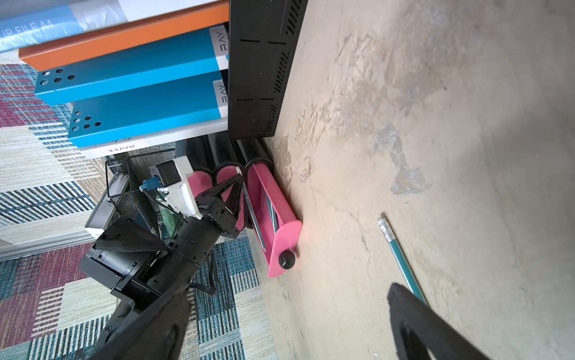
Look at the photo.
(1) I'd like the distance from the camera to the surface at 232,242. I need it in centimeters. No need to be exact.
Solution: 96 centimeters
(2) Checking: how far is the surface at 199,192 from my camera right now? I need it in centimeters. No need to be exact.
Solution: 40 centimeters
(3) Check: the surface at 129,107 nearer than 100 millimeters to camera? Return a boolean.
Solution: false
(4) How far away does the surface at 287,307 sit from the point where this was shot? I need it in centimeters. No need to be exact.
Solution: 51 centimeters
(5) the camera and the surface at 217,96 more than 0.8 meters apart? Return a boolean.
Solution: false
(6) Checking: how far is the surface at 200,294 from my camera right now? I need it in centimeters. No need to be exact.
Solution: 83 centimeters
